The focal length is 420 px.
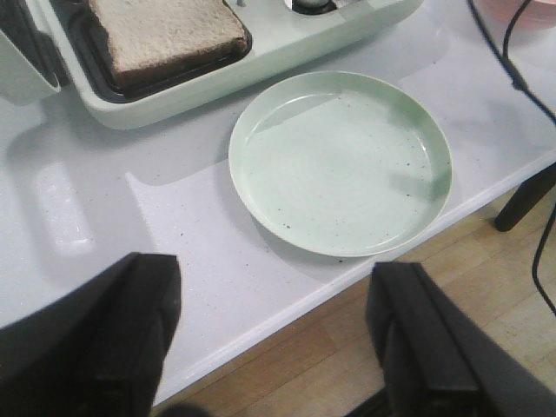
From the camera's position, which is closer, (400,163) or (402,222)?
(402,222)

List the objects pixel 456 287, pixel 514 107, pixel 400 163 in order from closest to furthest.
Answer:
pixel 400 163, pixel 514 107, pixel 456 287

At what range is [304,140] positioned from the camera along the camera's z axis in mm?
382

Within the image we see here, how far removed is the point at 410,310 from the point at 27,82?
0.27 metres

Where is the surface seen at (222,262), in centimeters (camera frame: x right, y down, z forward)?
(-4.3, 5.7, 32.9)

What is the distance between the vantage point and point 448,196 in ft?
1.11

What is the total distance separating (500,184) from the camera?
1.214ft

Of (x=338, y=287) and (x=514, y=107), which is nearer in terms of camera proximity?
(x=338, y=287)

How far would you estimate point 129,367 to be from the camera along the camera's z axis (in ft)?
0.25

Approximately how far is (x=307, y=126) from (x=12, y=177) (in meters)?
0.26

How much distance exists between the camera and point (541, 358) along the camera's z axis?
1.06 meters

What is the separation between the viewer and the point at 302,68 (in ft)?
1.41

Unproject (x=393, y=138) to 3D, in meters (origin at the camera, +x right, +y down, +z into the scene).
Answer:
(0.103, -0.046, 0.386)

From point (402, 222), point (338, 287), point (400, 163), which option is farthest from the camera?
point (400, 163)

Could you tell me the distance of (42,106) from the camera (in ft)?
1.31

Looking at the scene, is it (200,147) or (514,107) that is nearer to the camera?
(200,147)

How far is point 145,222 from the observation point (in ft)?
1.13

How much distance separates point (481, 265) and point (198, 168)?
1045 millimetres

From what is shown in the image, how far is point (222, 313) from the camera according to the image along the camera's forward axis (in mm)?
311

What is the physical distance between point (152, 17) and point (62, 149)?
0.458 ft

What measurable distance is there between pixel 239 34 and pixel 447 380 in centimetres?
31.6

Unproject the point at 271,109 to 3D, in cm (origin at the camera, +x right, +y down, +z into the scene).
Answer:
(-0.7, -7.3, 39.3)

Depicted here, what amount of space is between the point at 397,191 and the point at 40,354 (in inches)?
12.67
